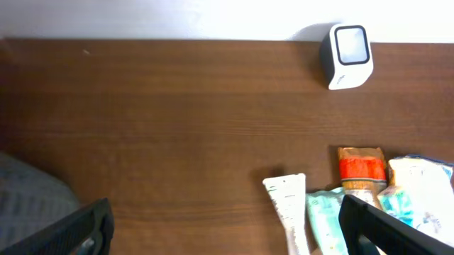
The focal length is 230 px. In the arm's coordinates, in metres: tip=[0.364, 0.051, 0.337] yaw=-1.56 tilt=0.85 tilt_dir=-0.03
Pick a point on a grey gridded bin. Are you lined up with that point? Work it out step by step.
Grey gridded bin: at (38, 200)
Spot straight below the gripper: (217, 219)
Error right in the image ≈ -0.233 m
Error up in the image ≈ 0.017 m
Image right, in the arm's axes = (cos(yaw), sin(yaw)) = (cos(-1.56), sin(-1.56)) = (0.011, -1.000)
Image up, in the arm's axes = (-sin(yaw), cos(yaw)) = (1.000, 0.011)
Move = error right · image right + error up · image up = -0.233 · (0.011, -1.000) + 0.017 · (1.000, 0.011) = (0.014, 0.233) m
New position = tip + move = (0.364, 0.051) + (0.014, 0.233) = (0.378, 0.284) m
Length of the move = √(0.014² + 0.233²) = 0.233 m
Lined up (within 0.02 m)? 0.233 ≥ 0.02, so no
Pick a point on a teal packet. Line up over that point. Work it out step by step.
Teal packet: at (323, 200)
Spot straight below the gripper: (217, 219)
Error right in the image ≈ 0.193 m
Error up in the image ≈ 0.033 m
Image right, in the arm's axes = (cos(yaw), sin(yaw)) = (cos(-1.56), sin(-1.56)) = (0.011, -1.000)
Image up, in the arm's axes = (-sin(yaw), cos(yaw)) = (1.000, 0.011)
Move = error right · image right + error up · image up = 0.193 · (0.011, -1.000) + 0.033 · (1.000, 0.011) = (0.035, -0.193) m
New position = tip + move = (0.364, 0.051) + (0.035, -0.193) = (0.399, -0.142) m
Length of the move = √(0.035² + (-0.193)²) = 0.196 m
Lined up to begin with (within 0.02 m)? 0.196 ≥ 0.02, so no
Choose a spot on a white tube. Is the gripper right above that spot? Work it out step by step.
White tube: at (286, 187)
Spot straight below the gripper: (217, 219)
Error right in the image ≈ 0.122 m
Error up in the image ≈ 0.055 m
Image right, in the arm's axes = (cos(yaw), sin(yaw)) = (cos(-1.56), sin(-1.56)) = (0.011, -1.000)
Image up, in the arm's axes = (-sin(yaw), cos(yaw)) = (1.000, 0.011)
Move = error right · image right + error up · image up = 0.122 · (0.011, -1.000) + 0.055 · (1.000, 0.011) = (0.056, -0.121) m
New position = tip + move = (0.364, 0.051) + (0.056, -0.121) = (0.420, -0.070) m
Length of the move = √(0.056² + (-0.121)²) = 0.133 m
Lined up (within 0.02 m)? 0.133 ≥ 0.02, so no
